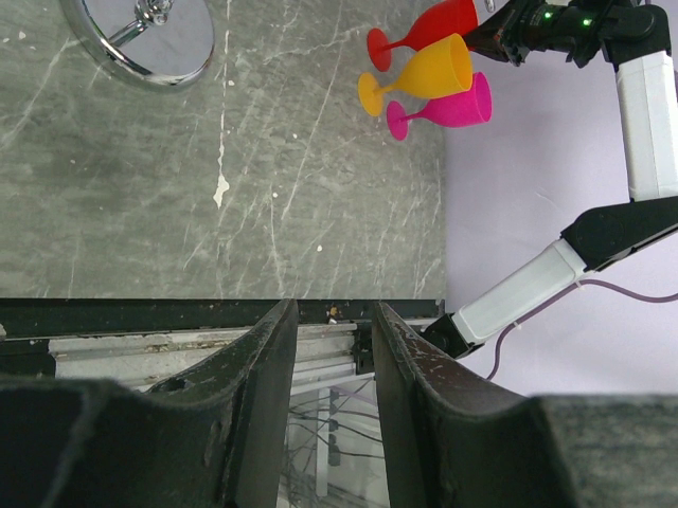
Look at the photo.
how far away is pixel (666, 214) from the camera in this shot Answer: 456 mm.
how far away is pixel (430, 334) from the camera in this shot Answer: 634 mm.
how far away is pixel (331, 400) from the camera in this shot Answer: 1127 mm.
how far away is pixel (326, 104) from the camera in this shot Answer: 622 mm.
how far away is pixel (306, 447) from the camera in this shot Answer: 1166 mm.
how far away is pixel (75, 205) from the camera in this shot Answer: 353 mm.
